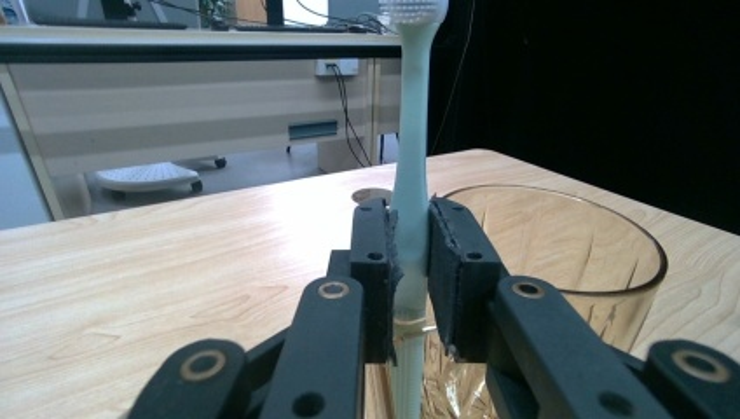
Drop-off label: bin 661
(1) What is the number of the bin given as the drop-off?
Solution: Bin 661
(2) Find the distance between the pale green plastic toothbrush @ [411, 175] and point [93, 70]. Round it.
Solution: 134 centimeters
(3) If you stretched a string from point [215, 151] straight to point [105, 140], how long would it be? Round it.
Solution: 33 centimeters
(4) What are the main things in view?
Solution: Gripper, toothbrush, amber cup, wooden table, desk, cables
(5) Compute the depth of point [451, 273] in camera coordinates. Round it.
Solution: 8 centimeters
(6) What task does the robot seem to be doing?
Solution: Moving a toothbrush at a cup
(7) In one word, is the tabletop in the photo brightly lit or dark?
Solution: Bright
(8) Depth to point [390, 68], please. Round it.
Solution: 155 centimeters
